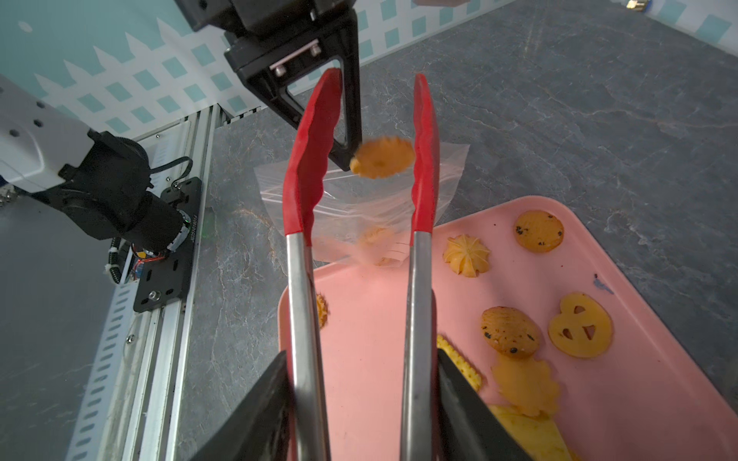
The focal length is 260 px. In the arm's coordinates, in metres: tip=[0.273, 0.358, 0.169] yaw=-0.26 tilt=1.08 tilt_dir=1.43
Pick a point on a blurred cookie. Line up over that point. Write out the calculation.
Blurred cookie: at (383, 156)
Going straight down, the gripper lands at: (403, 395)
Offset right in the picture ≈ 0.009 m (measured in the arm's xy plane; from this camera angle, the point appears left of the landing spot)
Offset up in the picture ≈ 0.123 m
Picture right, in the arm's axes = (cos(yaw), sin(yaw)) = (cos(-0.26), sin(-0.26)) = (0.966, -0.257)
Picture up, in the arm's axes = (-sin(yaw), cos(yaw)) = (0.257, 0.966)
Move = offset right × picture right + offset up × picture up = 0.009 × (0.966, -0.257) + 0.123 × (0.257, 0.966) = (0.040, 0.117) m
Goal = tip + move = (0.273, 0.358) + (0.040, 0.117) = (0.313, 0.475) m
Length of the move = √(0.040² + 0.117²) = 0.124 m
Lined up before the move (within 0.02 m)? 0.124 ≥ 0.02, so no
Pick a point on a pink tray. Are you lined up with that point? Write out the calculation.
Pink tray: at (618, 399)
Going straight down, the gripper lands at: (403, 395)
Offset right in the picture ≈ 0.154 m
Offset up in the picture ≈ -0.002 m
Picture right, in the arm's axes = (cos(yaw), sin(yaw)) = (cos(-0.26), sin(-0.26)) = (0.966, -0.257)
Picture up, in the arm's axes = (-sin(yaw), cos(yaw)) = (0.257, 0.966)
Move = offset right × picture right + offset up × picture up = 0.154 × (0.966, -0.257) + (-0.002) × (0.257, 0.966) = (0.148, -0.042) m
Goal = tip + move = (0.273, 0.358) + (0.148, -0.042) = (0.421, 0.316) m
Length of the move = √(0.148² + (-0.042)²) = 0.154 m
Lined up (within 0.02 m)? 0.154 ≥ 0.02, so no
